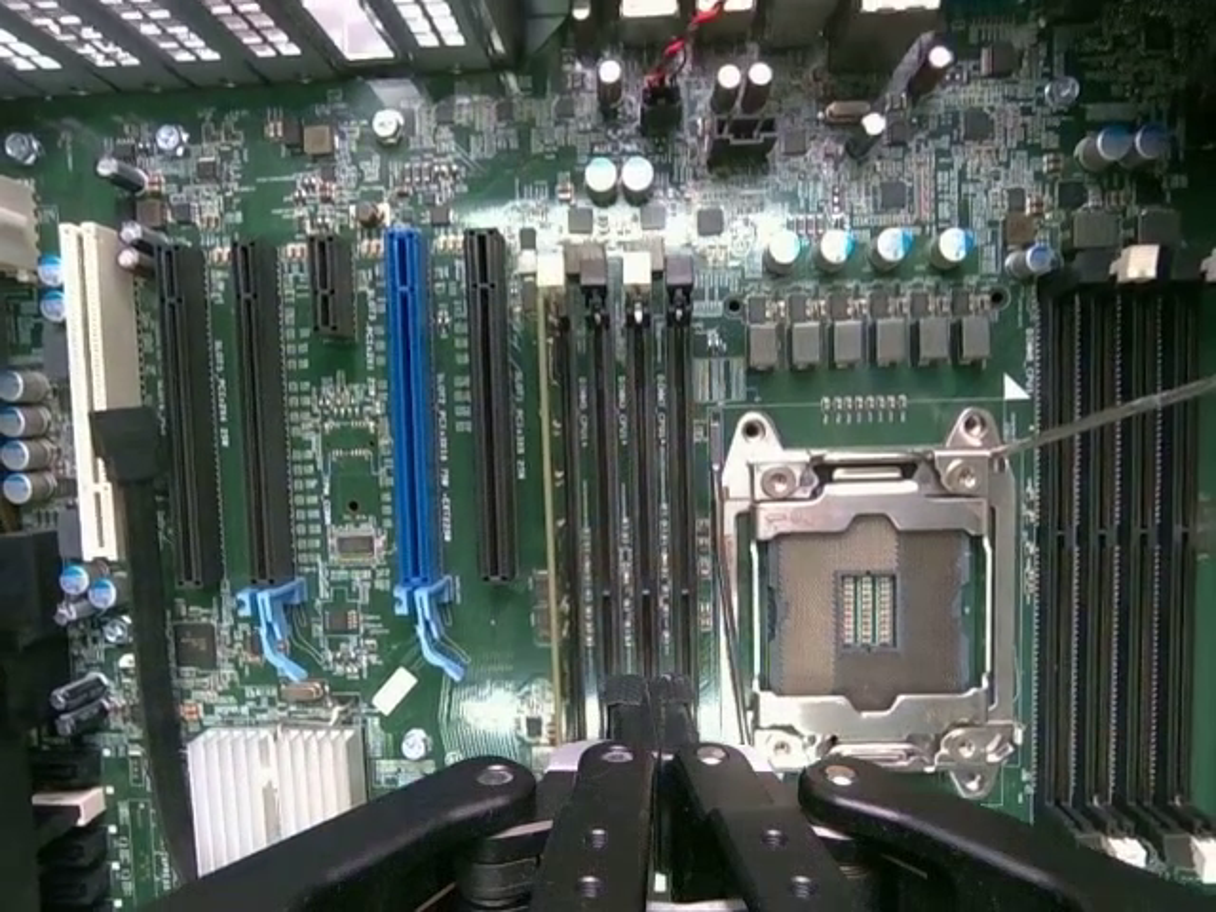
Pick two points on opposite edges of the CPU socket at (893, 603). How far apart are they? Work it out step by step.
Actual span ~ 7.4 cm
Opposite edges: (728, 608), (1015, 601)
Span in the image = sqrt((1015 - 728)**2 + (608 - 601)**2) = 287 px
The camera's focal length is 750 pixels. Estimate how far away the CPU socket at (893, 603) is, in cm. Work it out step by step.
Distance = focal length * actual span / span in the image = 750 * 7.4 / 287 = 19.3 cm
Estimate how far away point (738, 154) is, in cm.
18.6
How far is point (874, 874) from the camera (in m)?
0.094
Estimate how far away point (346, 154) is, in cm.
19.7
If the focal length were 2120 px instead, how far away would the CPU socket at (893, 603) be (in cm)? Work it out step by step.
Distance = focal length * actual span / span in the image = 2120 * 7.4 / 287 = 54.7 cm
